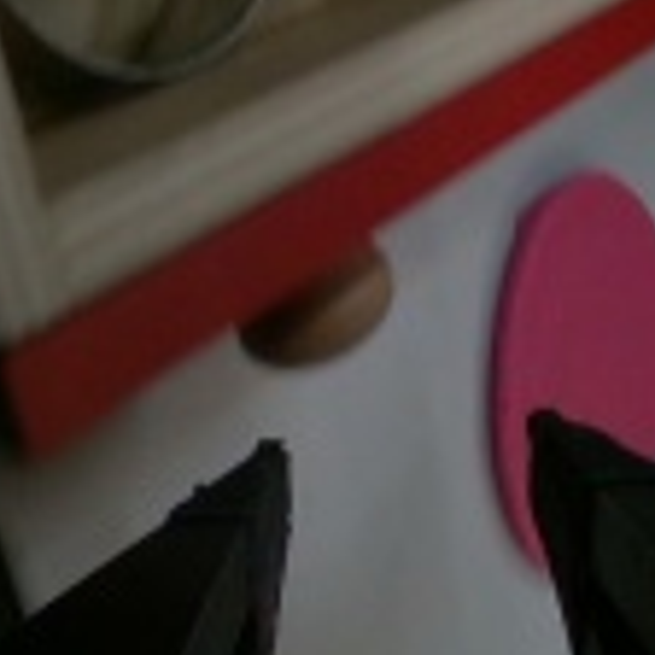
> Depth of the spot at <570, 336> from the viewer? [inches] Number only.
8.3
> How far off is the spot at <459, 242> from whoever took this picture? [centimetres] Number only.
19.3
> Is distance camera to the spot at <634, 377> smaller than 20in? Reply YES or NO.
YES
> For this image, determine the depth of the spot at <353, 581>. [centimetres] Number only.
17.5
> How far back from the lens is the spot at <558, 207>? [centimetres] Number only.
20.9
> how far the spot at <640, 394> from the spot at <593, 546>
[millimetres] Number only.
124
